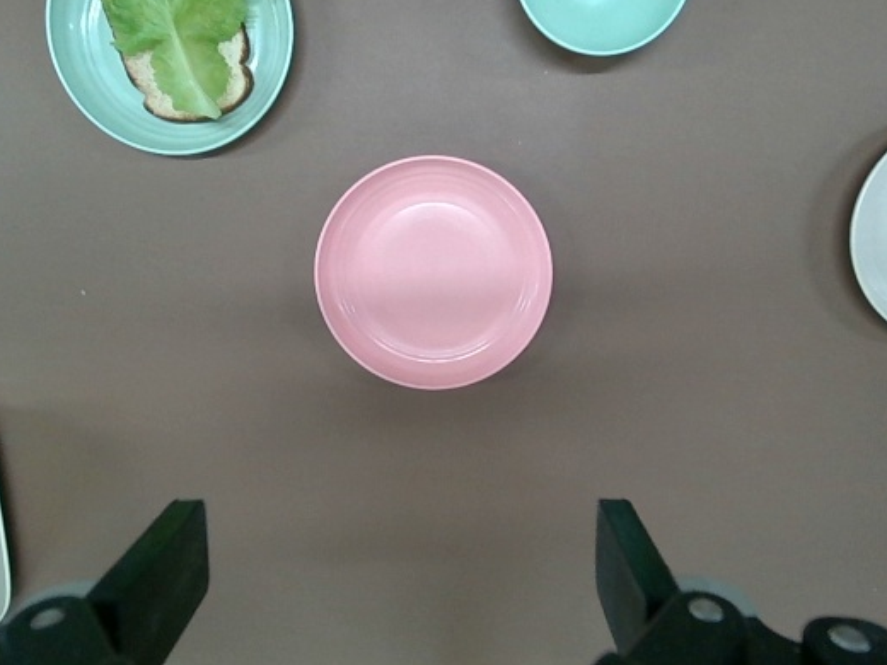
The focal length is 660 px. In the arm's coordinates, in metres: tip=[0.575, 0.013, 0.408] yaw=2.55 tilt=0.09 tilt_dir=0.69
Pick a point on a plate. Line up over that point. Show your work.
Plate: at (434, 270)
Spot straight below the gripper: (446, 251)
Gap right in the picture ≈ -0.011 m
Gap up in the picture ≈ -0.016 m
Picture right, in the arm's axes = (cos(yaw), sin(yaw)) = (cos(2.55), sin(2.55)) = (-0.830, 0.558)
Picture up, in the arm's axes = (-sin(yaw), cos(yaw)) = (-0.558, -0.830)
Move = gap right × picture right + gap up × picture up = -0.011 × (-0.830, 0.558) + (-0.016) × (-0.558, -0.830) = (0.018, 0.007) m
New position = tip + move = (0.575, 0.013) + (0.018, 0.007) = (0.593, 0.020) m
Distance to move = √(0.018² + 0.007²) = 0.019 m
Lined up to begin with (within 0.02 m)? 0.019 < 0.02, so yes
